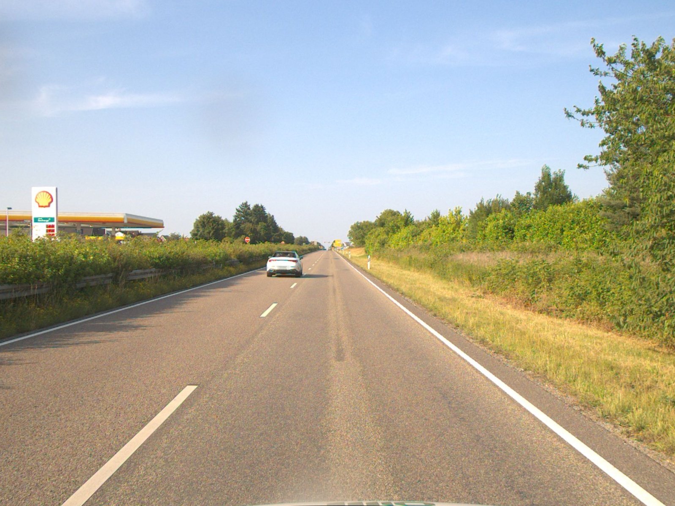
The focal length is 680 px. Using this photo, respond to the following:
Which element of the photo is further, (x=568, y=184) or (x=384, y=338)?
(x=568, y=184)

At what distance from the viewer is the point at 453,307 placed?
18.4 m

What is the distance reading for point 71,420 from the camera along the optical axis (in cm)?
615

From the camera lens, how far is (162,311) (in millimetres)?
16854

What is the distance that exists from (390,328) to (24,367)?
6982 millimetres

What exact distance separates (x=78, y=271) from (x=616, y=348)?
1220cm

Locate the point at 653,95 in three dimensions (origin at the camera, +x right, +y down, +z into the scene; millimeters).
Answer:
(5288, -2519, 11317)

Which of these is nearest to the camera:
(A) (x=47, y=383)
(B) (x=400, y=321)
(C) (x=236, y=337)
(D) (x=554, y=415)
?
(D) (x=554, y=415)

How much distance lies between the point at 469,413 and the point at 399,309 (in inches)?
457

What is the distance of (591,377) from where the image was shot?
794 cm

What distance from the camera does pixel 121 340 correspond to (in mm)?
11475

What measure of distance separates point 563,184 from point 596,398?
181 feet

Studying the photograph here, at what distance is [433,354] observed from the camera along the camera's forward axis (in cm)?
1018

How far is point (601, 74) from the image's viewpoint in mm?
12276

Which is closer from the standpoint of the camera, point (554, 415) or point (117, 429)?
point (117, 429)

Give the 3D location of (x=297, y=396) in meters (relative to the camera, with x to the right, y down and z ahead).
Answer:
(-0.42, 1.44, 7.17)

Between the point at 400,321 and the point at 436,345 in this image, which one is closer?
the point at 436,345

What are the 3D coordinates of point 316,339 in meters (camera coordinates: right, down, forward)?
(-0.37, 1.44, 11.96)

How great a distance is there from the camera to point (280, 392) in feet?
24.7

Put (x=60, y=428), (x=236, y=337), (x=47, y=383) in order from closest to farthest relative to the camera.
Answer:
(x=60, y=428), (x=47, y=383), (x=236, y=337)

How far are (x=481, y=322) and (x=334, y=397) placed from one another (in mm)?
8317

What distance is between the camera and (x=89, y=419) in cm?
617

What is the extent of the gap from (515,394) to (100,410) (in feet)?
14.1
